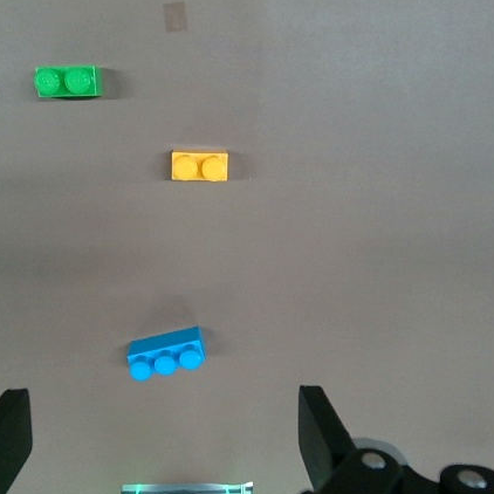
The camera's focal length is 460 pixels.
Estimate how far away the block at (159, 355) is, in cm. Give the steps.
Physical span ≈ 9.6 cm
Edge pixels: (129, 362), (204, 345)
Span in the image = sqrt((204 - 129)^2 + (362 - 345)^2) = 77 px
Depth = focal length * physical span / span in the image = 460 * 9.6 / 77 = 57.4 cm
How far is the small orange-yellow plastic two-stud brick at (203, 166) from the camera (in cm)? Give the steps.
Physical span ≈ 6.1 cm
Edge pixels: (171, 166), (227, 166)
Span in the image = 227 - 171 = 56 px
Depth = focal length * physical span / span in the image = 460 * 6.1 / 56 = 50.1 cm
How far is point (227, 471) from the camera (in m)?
0.667
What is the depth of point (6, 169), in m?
0.542
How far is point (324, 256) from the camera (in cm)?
57.7
